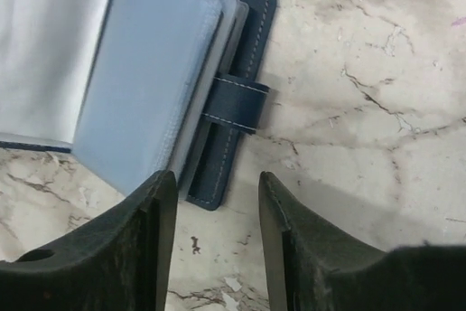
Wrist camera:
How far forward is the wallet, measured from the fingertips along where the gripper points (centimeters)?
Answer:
approximately 7.0 centimeters
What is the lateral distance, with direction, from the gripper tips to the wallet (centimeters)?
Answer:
6.2 centimeters left
